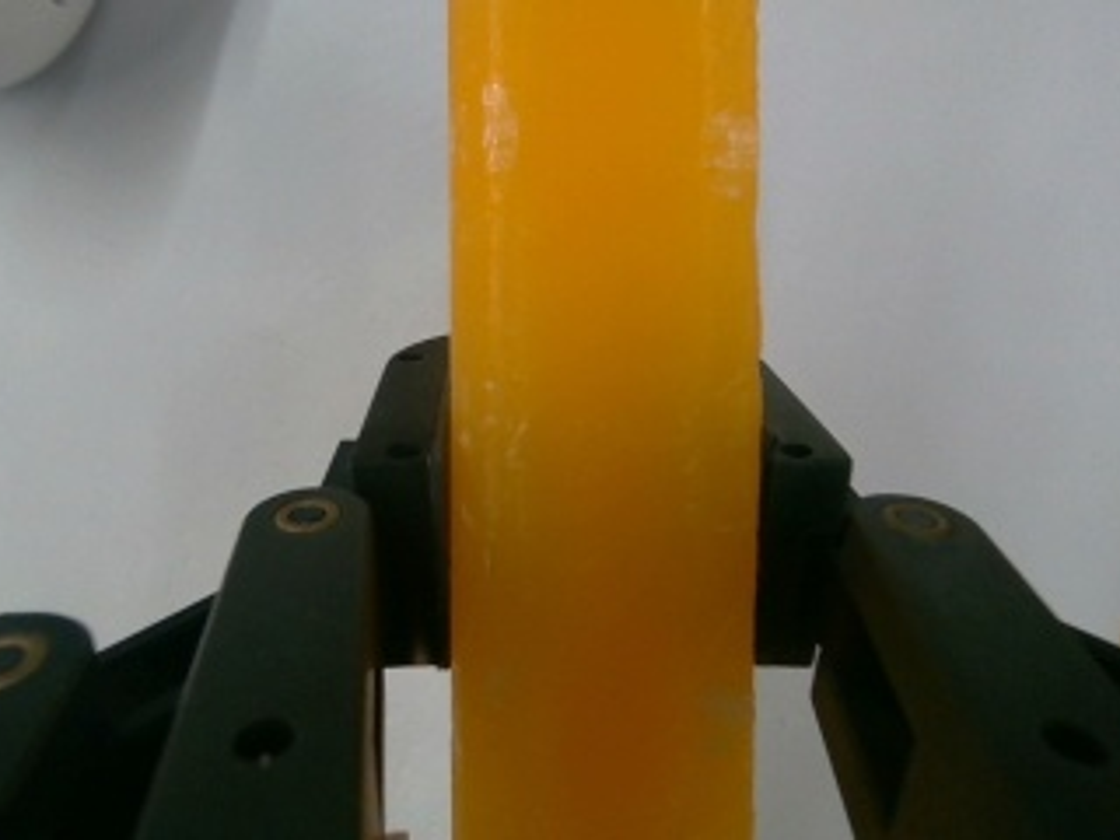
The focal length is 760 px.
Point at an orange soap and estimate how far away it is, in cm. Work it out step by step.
Position in the image: (603, 85)
Endpoints: (453, 420), (761, 420)
Span in pixels = 761 - 453 = 308 px
Actual span ~ 3.2 cm
Depth = focal length * actual span / span in pixels = 760 * 3.2 / 308 = 7.9 cm
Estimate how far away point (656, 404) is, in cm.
7.7
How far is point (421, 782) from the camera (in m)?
0.18
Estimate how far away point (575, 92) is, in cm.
7.6
